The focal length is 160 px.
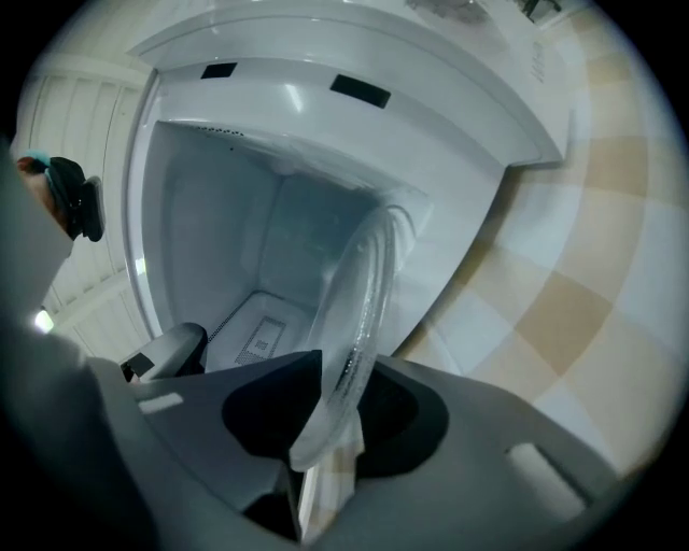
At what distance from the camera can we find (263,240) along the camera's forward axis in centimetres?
31.4

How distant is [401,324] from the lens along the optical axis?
9.5 centimetres

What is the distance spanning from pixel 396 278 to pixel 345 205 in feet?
0.76

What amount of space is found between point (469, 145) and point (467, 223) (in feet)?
0.12

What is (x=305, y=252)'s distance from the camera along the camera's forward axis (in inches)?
13.01

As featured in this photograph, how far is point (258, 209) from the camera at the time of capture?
26.8cm

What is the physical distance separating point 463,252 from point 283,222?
0.30 metres

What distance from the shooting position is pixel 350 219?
0.29 m

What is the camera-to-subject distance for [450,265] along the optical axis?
78 millimetres

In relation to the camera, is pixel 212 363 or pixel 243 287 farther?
pixel 243 287

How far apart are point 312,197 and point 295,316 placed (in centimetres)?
26.3

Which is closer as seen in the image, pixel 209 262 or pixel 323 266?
pixel 209 262

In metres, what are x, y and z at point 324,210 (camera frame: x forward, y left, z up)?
(0.289, 0.033, 0.117)

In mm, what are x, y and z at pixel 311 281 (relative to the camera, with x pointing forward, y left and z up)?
(361, 69, -19)

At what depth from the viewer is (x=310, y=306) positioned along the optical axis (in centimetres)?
39.0

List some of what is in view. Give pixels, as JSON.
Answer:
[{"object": "clear glass turntable plate", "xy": [364, 301]}]

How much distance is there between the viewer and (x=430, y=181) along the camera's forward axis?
0.06 m
